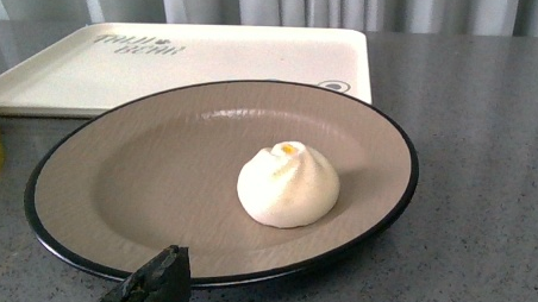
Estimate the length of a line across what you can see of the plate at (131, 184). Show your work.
Physical size ≈ 21.2 cm
Edges: (26, 210), (416, 157)
Size in the image = √((416 − 26)² + (210 − 157)²) = 394 px
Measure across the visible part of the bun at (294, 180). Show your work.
Physical size ≈ 5.3 cm
Edges: (253, 218), (322, 155)
Size in the image = √((322 − 253)² + (218 − 155)²) = 93 px
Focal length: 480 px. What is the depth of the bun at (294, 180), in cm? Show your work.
Distance from the camera = focal length × physical size ÷ size in the image = 480 × 5.3 ÷ 93 = 27.4 cm
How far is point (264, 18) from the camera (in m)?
0.696
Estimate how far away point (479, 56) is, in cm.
61.7
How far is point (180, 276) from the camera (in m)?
0.093
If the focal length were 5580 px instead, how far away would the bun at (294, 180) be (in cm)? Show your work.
Distance from the camera = focal length × physical size ÷ size in the image = 5580 × 5.3 ÷ 93 = 318.0 cm
